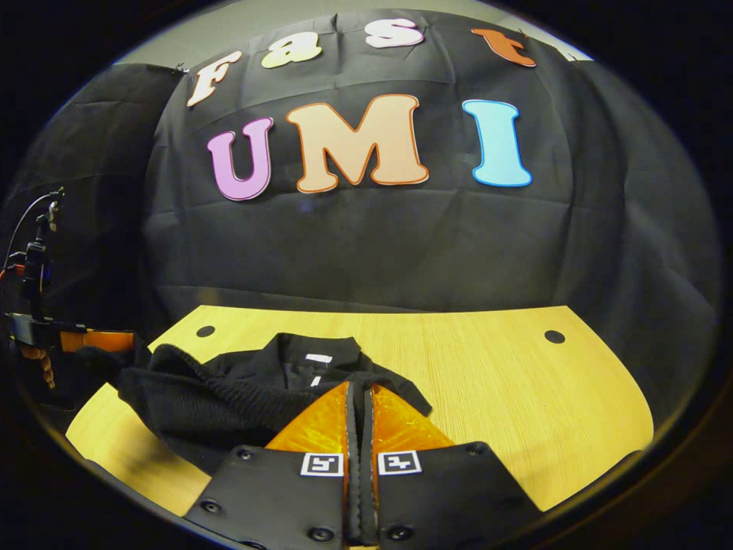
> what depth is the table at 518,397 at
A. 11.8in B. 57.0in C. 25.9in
A
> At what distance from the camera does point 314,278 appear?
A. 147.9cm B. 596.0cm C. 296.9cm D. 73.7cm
D
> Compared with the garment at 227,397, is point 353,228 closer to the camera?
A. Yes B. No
B
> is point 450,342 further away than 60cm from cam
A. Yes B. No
B
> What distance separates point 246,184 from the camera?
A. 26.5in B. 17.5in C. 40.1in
A
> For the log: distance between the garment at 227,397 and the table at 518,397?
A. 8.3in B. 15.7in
B
